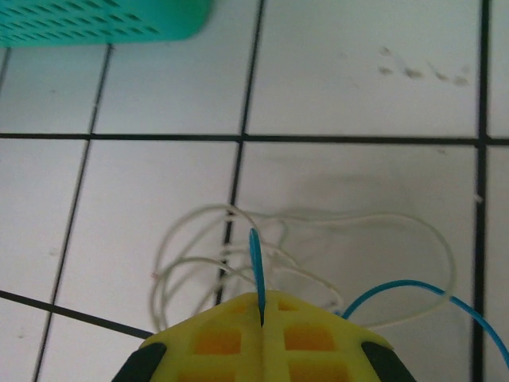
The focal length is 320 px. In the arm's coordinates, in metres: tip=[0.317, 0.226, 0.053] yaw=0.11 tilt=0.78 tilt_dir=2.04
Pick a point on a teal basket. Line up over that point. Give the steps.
Teal basket: pixel (29, 21)
Going straight down, the gripper lands at: (293, 300)
Offset right in the image ≈ -0.127 m
Offset up in the image ≈ 0.144 m
Image right, in the arm's axes = (cos(yaw), sin(yaw)) = (cos(0.11), sin(0.11)) = (0.994, 0.110)
Image up, in the arm's axes = (-sin(yaw), cos(yaw)) = (-0.110, 0.994)
Move = offset right × image right + offset up × image up = -0.127 × (0.994, 0.110) + 0.144 × (-0.110, 0.994) = (-0.142, 0.129) m
Target = tip + move = (0.317, 0.226) + (-0.142, 0.129) = (0.175, 0.355) m
Length of the move = √((-0.142)² + 0.129²) = 0.192 m
Lined up before moving (within 0.02 m)? 0.192 ≥ 0.02, so no
